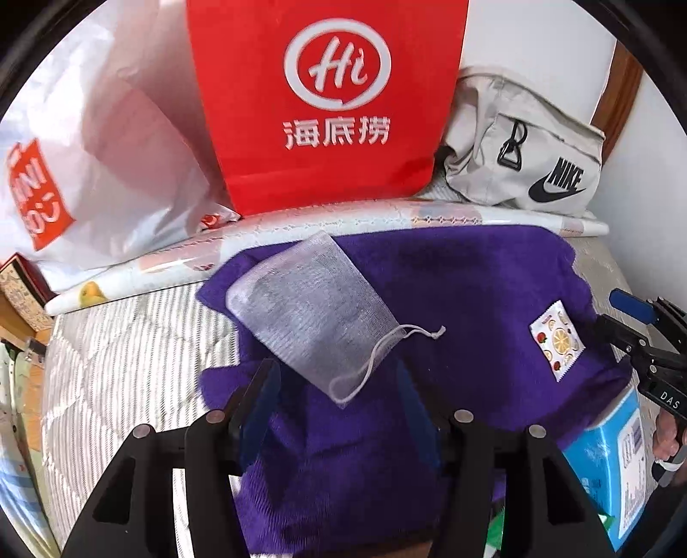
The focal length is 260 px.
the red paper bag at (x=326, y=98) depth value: 17.1 centimeters.
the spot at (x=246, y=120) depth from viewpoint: 17.5 centimeters.
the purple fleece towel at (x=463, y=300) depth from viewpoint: 21.2 centimeters.
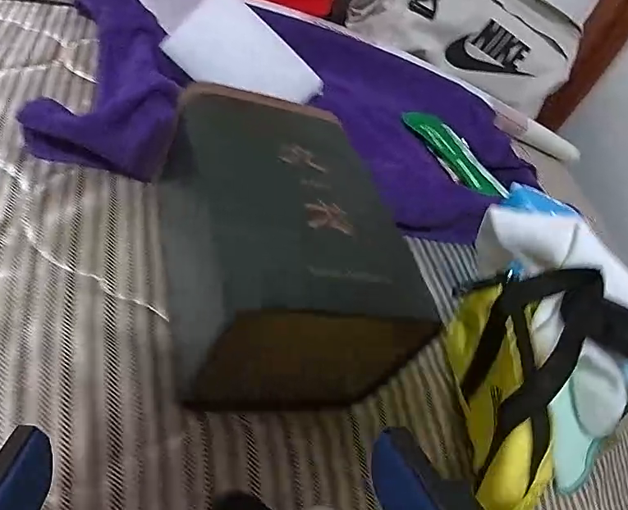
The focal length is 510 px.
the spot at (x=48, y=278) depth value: 17.6 centimeters.
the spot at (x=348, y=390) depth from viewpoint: 18.9 centimeters.
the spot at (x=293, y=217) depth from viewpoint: 16.2 centimeters.
